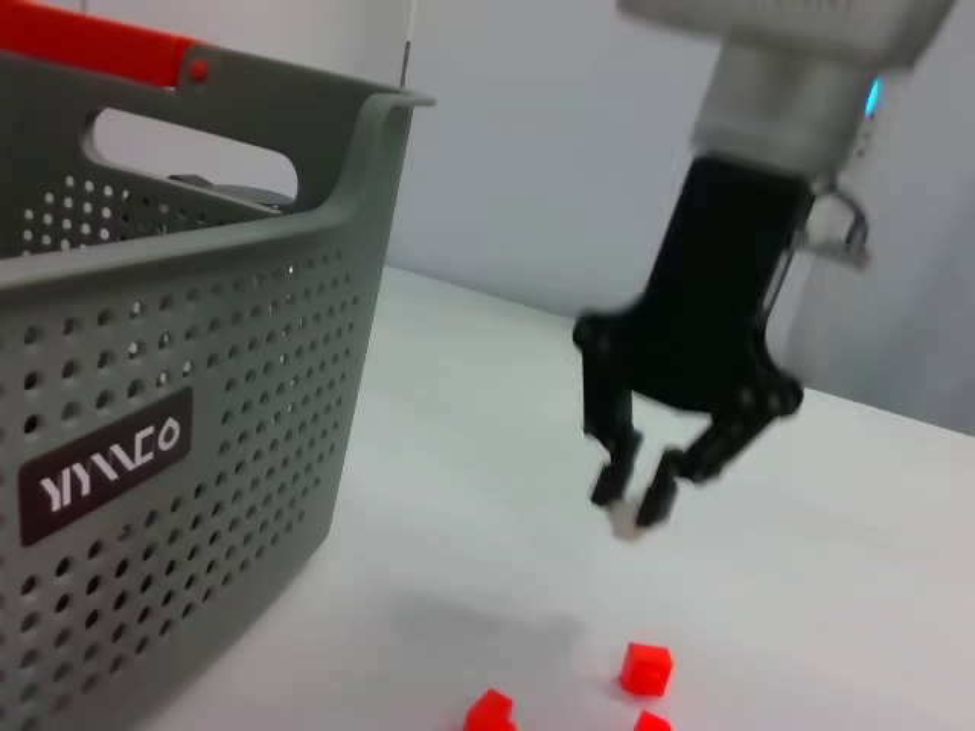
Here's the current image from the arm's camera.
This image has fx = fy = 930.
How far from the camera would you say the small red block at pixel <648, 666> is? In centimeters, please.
about 34.9 centimeters
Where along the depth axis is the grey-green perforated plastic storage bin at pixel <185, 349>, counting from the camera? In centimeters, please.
about 24.2 centimeters
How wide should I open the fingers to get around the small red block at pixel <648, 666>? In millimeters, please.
about 17 millimeters
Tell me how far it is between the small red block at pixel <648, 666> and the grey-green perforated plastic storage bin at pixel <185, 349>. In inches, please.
about 8.3 inches
